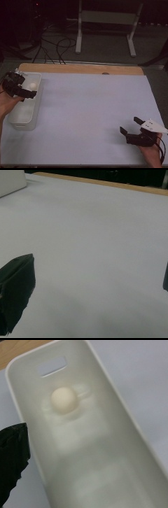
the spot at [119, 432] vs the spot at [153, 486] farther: the spot at [119, 432]
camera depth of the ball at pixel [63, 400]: 9.6in
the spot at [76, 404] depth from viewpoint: 9.7in
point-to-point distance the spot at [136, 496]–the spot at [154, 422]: 4.2in
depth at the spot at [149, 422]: 8.8in
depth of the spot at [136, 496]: 7.7in
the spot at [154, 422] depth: 8.8in
